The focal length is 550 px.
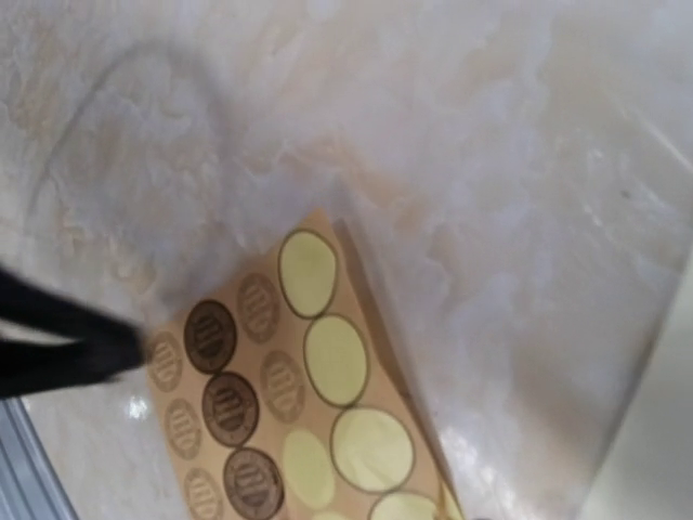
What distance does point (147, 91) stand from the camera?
235 millimetres

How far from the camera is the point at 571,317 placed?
13.1 cm

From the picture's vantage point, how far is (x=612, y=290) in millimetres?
126

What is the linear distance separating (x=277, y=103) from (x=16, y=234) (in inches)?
8.59

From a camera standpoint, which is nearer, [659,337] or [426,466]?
[659,337]

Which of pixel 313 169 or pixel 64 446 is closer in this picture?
pixel 313 169

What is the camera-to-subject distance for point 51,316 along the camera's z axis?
132mm

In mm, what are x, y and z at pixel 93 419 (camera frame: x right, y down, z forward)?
(-122, 78, 252)

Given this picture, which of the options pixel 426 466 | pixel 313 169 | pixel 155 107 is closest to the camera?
pixel 426 466

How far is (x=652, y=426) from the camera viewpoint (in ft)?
0.384

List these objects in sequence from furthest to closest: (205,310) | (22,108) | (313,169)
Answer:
(22,108) → (205,310) → (313,169)

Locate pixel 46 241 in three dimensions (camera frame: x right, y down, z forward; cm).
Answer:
(-16.4, -1.1, 28.6)

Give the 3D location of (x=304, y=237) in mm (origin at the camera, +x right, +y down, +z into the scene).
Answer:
(-11, -7, 174)

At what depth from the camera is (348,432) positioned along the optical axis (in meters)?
0.165

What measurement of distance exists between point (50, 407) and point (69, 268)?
8.1cm

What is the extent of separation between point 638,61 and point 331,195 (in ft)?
0.318

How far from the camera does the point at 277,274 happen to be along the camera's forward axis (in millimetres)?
181

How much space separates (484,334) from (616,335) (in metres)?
0.035

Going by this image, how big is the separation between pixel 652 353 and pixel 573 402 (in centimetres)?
2.3

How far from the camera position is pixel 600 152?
0.128 meters

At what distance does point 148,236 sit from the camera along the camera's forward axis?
0.229 m

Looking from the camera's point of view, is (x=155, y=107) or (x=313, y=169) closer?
(x=313, y=169)

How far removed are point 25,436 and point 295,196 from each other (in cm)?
24.6
